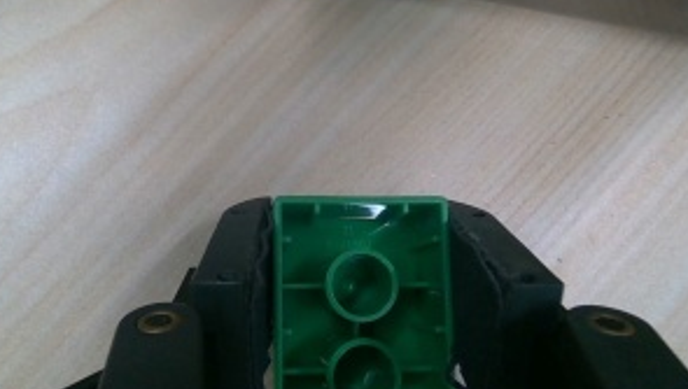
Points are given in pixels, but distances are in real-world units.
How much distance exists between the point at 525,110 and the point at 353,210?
0.203ft

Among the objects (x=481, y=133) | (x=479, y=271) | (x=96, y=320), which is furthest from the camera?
(x=481, y=133)

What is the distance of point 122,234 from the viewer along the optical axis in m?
0.11

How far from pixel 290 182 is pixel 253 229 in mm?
34

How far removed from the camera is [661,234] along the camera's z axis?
4.97 inches

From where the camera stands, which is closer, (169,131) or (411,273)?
(411,273)

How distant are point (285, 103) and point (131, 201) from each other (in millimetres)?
42

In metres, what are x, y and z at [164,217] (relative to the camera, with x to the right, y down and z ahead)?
(-0.040, 0.005, 0.111)

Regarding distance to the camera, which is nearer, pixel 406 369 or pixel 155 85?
pixel 406 369

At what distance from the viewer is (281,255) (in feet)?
0.28

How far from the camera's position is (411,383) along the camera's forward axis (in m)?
0.09

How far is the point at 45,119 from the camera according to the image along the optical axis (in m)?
0.11

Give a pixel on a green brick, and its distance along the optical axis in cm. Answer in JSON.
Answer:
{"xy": [364, 345], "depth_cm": 8.3}

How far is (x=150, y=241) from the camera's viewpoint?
110 mm

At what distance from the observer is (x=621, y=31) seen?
136 millimetres

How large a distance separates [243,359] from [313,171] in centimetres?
5.4

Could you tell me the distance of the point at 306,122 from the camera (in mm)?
120

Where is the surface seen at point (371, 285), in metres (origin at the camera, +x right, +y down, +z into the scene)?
(0.005, 0.016, 0.087)

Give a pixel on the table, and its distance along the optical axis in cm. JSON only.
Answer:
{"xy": [26, 112], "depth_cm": 11.2}
